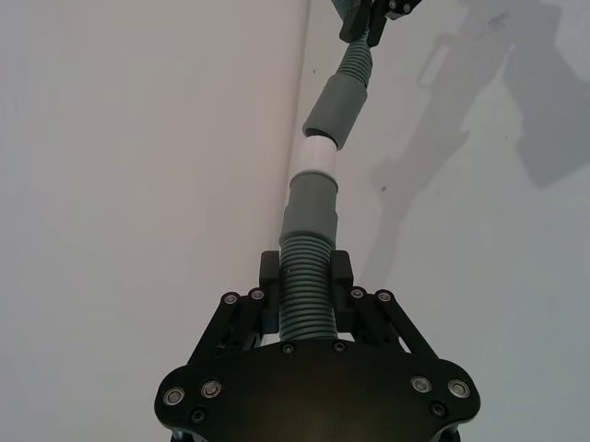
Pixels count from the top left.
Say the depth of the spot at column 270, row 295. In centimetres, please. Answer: The depth is 14.5 cm.
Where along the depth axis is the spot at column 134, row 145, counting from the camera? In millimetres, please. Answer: About 433 mm.
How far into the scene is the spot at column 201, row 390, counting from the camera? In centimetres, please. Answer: The camera is 9.6 cm from the spot at column 201, row 390.
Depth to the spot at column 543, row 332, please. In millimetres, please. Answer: Roughly 213 mm.
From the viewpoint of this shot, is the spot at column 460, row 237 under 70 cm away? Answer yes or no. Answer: yes
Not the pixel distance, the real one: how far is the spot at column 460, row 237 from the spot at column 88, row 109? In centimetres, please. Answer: I'd say 41.0 cm.
